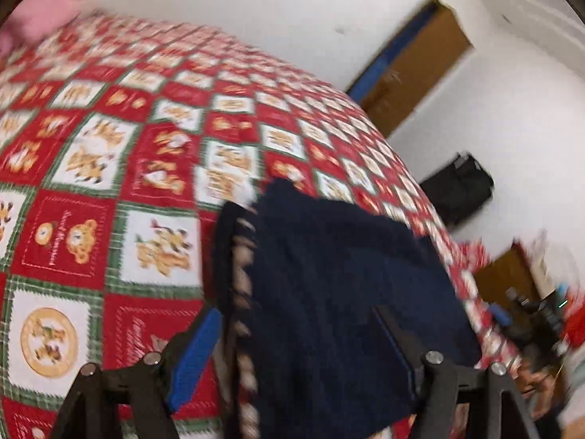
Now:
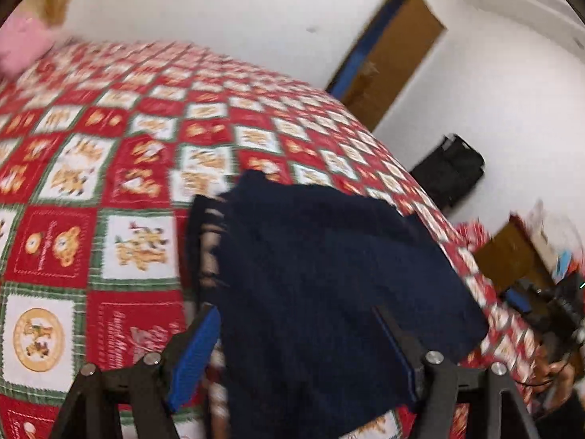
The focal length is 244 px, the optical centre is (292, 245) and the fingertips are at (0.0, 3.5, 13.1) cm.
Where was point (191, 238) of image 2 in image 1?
[219, 246]
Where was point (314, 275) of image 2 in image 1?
[335, 292]
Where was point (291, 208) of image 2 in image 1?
[317, 222]
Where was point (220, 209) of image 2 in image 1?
[251, 221]
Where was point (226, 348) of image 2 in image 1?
[256, 368]
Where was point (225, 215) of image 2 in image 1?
[257, 228]
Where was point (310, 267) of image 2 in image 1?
[330, 281]
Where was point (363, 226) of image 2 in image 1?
[380, 245]
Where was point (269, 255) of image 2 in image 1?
[295, 267]
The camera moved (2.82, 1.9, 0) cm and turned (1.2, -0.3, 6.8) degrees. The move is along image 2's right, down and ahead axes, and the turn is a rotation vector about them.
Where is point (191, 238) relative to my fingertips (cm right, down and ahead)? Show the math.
In image 1: (219, 246)
Lens distortion: too large to triangulate
Depth ≈ 19.8 cm
Right of the camera ≈ -8.7 cm
Down from the camera ≈ -0.6 cm
From the fingertips = (right, down, depth) - fingertips = (-8.7, -0.6, 19.8) - (0.0, 3.5, 13.1) = (-8.7, -4.1, 6.7) cm
Between the fingers? no
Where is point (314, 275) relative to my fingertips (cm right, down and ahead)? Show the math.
In image 1: (335, 292)
Lens distortion: too large to triangulate
Depth ≈ 22.8 cm
Right of the camera = (x - centre x) · depth / focal length = (314 - 292) · 22.8 / 244 = 2.1 cm
Down from the camera = (y - centre y) · depth / focal length = (275 - 245) · 22.8 / 244 = 2.8 cm
From the fingertips = (right, down, depth) - fingertips = (2.1, 2.8, 22.8) - (0.0, 3.5, 13.1) = (2.1, -0.7, 9.7) cm
Between the fingers? no
